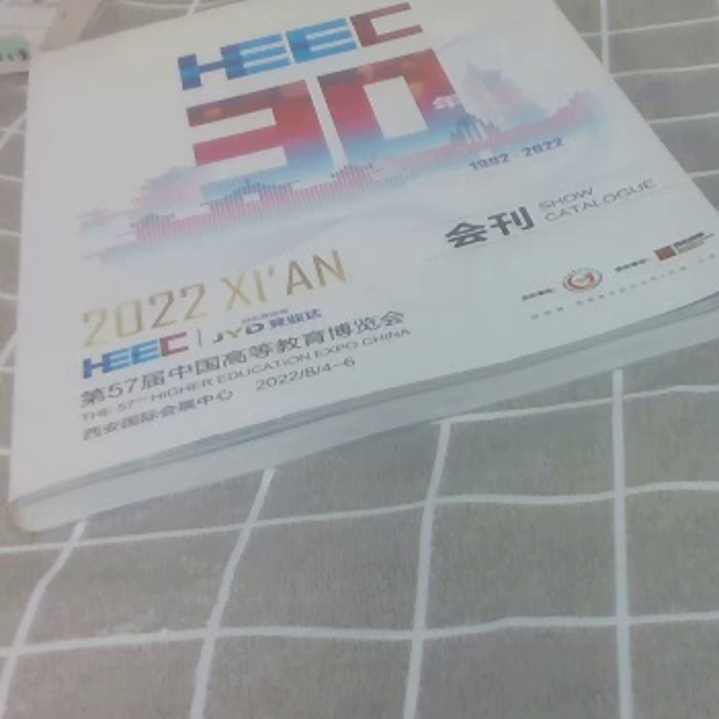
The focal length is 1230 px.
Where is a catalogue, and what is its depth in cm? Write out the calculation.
Pixel: (298, 236)
Opposite edges: (18, 299), (648, 125)
Size in pixels = √((648 − 18)² + (299 − 125)²) = 654 px
Physical size ≈ 21.0 cm
Distance from the camera = focal length × physical size ÷ size in pixels = 1230 × 21.0 ÷ 654 = 39.5 cm
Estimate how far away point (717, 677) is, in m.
0.266
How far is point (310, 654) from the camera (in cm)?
28.8
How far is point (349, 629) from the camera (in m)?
0.292
